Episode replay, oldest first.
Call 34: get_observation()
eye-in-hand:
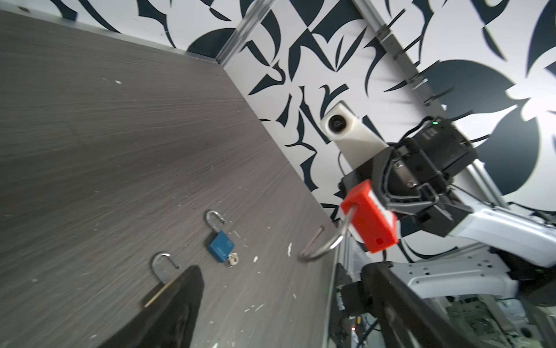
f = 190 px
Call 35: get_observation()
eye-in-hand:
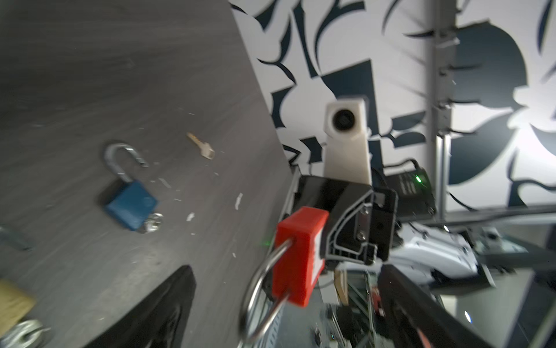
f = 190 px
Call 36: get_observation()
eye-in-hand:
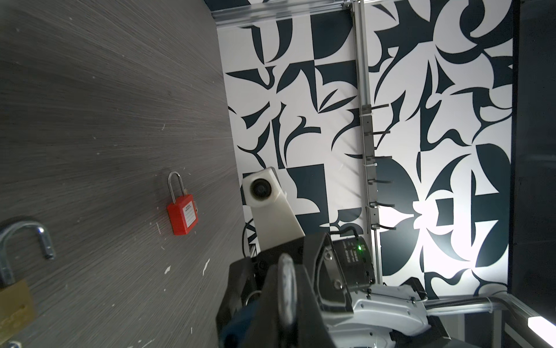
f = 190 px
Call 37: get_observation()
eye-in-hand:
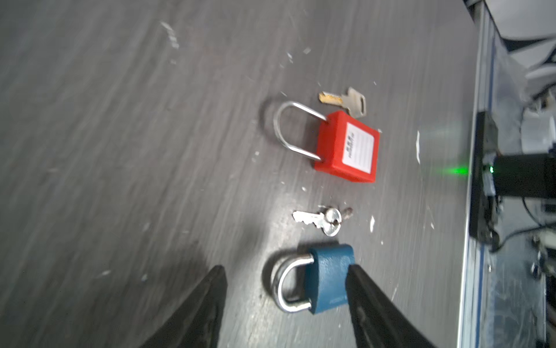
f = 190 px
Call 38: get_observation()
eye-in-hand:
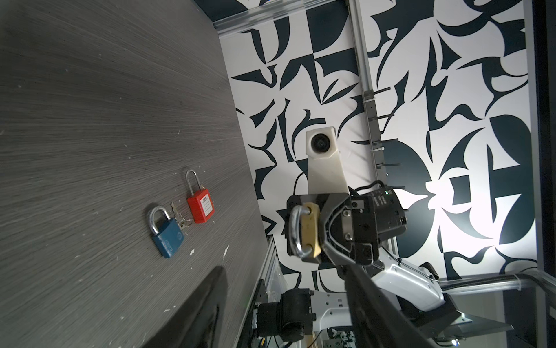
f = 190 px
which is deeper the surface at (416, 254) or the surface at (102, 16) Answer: the surface at (416, 254)
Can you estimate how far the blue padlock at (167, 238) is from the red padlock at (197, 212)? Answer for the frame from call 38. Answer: around 0.077 m
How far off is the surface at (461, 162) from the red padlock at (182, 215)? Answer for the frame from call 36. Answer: around 0.852 m
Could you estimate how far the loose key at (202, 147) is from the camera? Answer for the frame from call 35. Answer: around 0.313 m
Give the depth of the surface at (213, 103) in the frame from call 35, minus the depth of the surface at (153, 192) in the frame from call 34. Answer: 0.058 m
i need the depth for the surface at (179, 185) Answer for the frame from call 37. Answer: around 0.098 m
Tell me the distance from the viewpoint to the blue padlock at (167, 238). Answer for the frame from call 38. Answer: around 0.257 m
